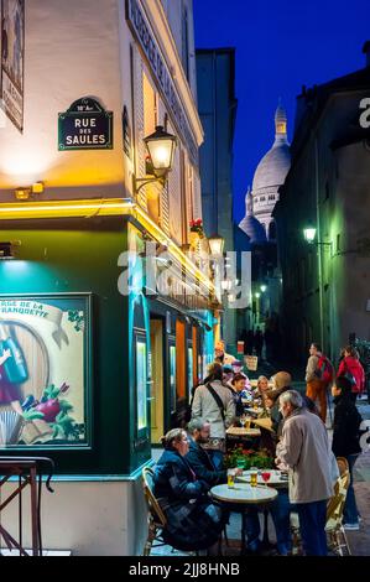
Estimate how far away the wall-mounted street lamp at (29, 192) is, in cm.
788.7
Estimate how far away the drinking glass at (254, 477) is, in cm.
758.0
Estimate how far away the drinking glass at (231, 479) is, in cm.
760.5
